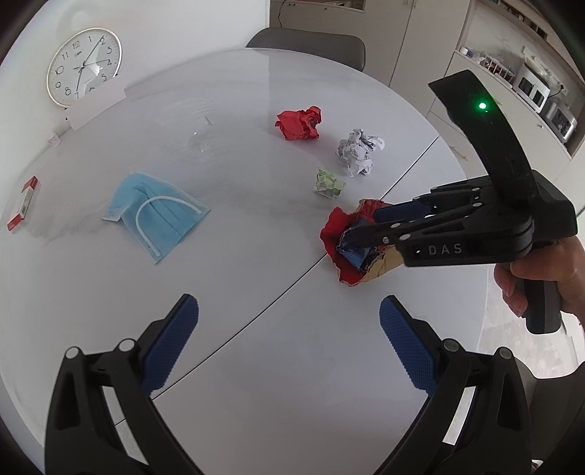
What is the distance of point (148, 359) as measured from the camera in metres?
0.060

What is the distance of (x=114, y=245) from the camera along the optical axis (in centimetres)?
22.2

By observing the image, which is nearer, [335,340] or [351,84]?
[335,340]

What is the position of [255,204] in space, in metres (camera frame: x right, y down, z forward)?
(-0.039, -0.040, 0.262)

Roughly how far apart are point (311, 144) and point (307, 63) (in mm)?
442

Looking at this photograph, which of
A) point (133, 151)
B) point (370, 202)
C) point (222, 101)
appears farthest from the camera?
point (222, 101)

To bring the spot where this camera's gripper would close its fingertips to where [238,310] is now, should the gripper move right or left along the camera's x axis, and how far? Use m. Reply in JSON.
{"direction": "left", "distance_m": 0.047}

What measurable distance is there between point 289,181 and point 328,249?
0.361 ft

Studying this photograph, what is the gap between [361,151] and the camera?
257 millimetres

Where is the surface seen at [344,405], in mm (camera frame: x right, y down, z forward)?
(52, 156, 163)

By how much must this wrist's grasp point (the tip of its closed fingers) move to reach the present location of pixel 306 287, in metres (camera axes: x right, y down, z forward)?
(0.018, 0.013, 0.088)

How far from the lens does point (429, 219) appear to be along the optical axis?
0.408ft

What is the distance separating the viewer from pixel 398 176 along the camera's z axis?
30.4cm

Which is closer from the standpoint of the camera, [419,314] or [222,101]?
[419,314]

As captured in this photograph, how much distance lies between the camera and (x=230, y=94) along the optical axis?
0.400m

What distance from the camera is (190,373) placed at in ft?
0.553

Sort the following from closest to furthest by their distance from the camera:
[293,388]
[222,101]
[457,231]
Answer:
[457,231]
[293,388]
[222,101]

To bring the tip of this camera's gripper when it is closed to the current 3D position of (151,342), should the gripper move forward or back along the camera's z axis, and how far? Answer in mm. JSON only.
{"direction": "back", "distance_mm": 64}

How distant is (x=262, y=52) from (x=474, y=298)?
885 mm

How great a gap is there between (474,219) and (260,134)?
1.039ft

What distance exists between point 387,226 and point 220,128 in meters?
0.312

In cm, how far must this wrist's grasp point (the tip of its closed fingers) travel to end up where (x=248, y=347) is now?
9.3

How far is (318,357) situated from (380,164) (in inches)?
11.05

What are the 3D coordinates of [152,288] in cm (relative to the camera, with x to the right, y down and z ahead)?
(-14.4, 5.4, 20.4)

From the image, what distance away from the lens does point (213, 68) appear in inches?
19.62

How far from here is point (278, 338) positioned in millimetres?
193
